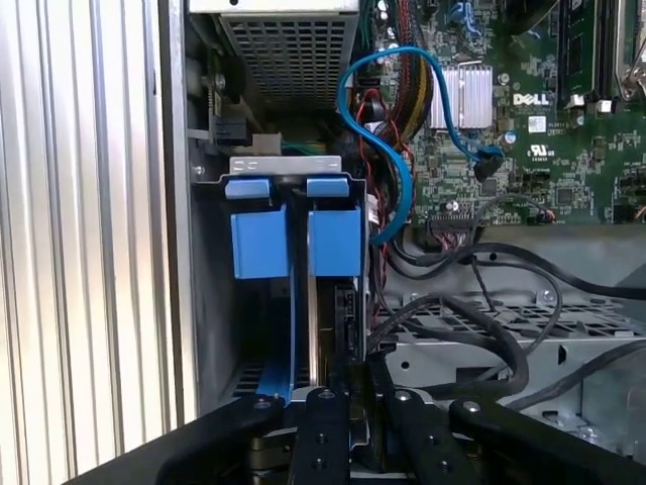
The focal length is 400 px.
**Question:** Under 300 millimeters from the camera, the disk at pixel (325, 321)? (yes/no)
**Answer:** Yes

**Question:** In this picture, how far from the camera is the surface at (402, 244) (millimeters)? No need to be exact. Just the number.
**Answer:** 304

**Question:** Range to the surface at (610, 30) (millimeters)? No need to be exact. Just the number.
**Answer:** 277

**Question:** How far into the scene is the surface at (465, 163), counting from the camera (millimeters)? No need to be exact. Just the number.
**Answer:** 295

